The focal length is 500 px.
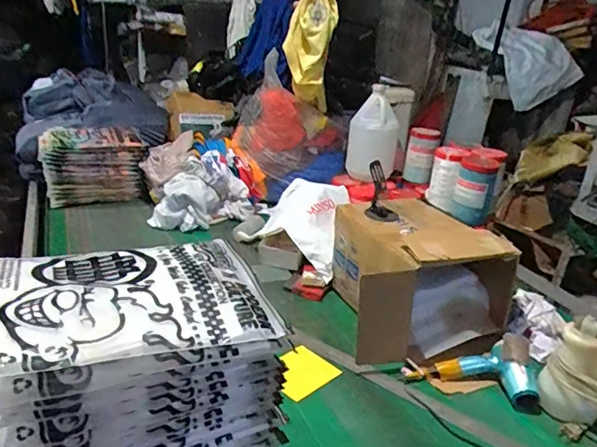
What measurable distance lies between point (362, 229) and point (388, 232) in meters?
0.078

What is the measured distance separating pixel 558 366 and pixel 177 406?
2.293 ft

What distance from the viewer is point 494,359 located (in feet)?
3.337

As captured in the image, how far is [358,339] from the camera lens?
0.997 m

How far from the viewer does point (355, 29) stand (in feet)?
8.012

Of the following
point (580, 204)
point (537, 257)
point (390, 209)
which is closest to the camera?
point (390, 209)

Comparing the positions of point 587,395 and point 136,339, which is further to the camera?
point 587,395

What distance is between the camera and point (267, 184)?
73.34 inches

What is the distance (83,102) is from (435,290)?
1.857 meters

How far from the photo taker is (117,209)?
5.837 ft

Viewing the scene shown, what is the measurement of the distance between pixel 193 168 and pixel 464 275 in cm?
101.1

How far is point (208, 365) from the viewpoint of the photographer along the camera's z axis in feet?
1.885

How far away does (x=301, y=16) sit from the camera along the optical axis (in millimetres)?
1725

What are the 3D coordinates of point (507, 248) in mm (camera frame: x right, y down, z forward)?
(447, 53, 1066)

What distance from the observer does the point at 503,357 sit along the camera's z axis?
992 millimetres

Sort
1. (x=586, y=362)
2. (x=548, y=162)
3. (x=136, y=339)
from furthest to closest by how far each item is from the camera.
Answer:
1. (x=548, y=162)
2. (x=586, y=362)
3. (x=136, y=339)

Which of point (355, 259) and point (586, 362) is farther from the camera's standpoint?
point (355, 259)

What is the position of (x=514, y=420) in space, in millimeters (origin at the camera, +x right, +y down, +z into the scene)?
(405, 369, 935)

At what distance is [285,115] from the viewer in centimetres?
179.0

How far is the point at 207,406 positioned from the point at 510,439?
620 millimetres

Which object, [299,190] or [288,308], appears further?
[299,190]

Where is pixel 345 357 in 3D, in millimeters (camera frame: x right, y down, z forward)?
(98, 279, 1035)

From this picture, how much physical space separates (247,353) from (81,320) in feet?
0.611
